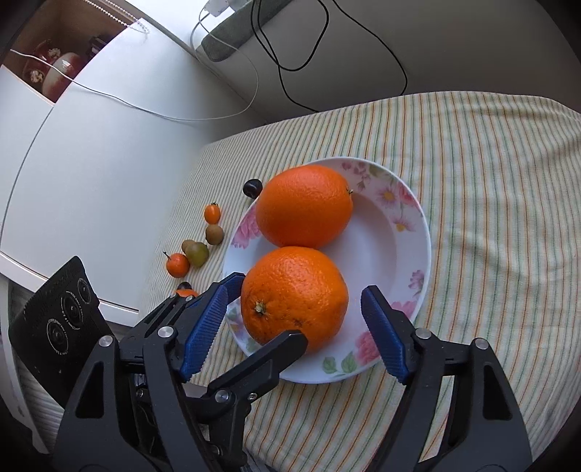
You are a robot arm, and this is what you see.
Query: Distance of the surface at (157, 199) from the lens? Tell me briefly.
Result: Close to 42.3 centimetres.
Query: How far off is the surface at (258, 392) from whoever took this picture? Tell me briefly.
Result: About 7.7 centimetres.
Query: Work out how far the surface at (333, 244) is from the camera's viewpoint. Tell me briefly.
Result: 18.2 centimetres from the camera.
